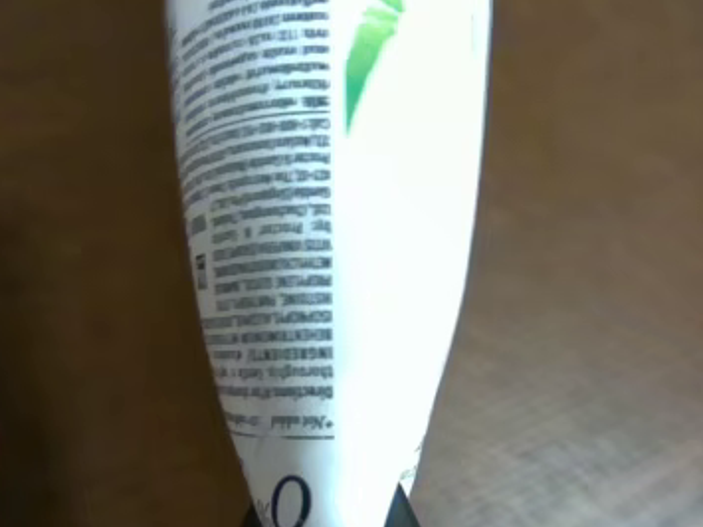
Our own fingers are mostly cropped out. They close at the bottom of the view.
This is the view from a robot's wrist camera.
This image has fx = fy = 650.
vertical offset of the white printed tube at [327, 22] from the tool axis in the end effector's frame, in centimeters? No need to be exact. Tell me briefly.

It's 7 cm up in the gripper's frame.

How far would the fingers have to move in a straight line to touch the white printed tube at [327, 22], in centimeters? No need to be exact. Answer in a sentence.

The gap from the gripper tips to the white printed tube at [327, 22] is around 7 cm.

